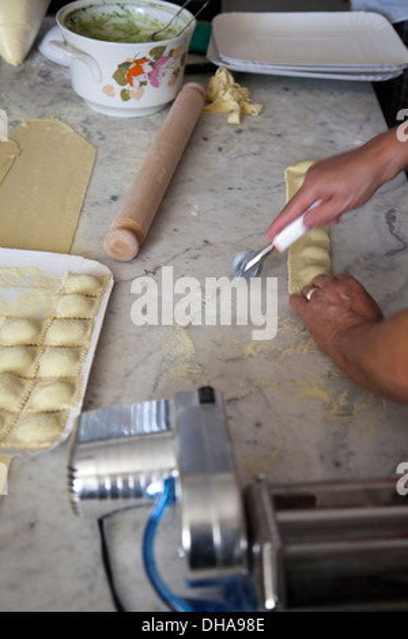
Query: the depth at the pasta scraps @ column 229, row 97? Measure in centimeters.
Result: 156.3 cm
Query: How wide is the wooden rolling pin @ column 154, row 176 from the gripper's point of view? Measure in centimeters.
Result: 4.4 cm
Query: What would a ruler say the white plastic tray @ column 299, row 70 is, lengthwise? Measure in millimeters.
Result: 323 mm
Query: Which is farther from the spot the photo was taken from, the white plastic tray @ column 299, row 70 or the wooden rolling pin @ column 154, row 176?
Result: The white plastic tray
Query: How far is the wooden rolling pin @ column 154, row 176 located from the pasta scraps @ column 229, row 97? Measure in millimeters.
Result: 302 mm
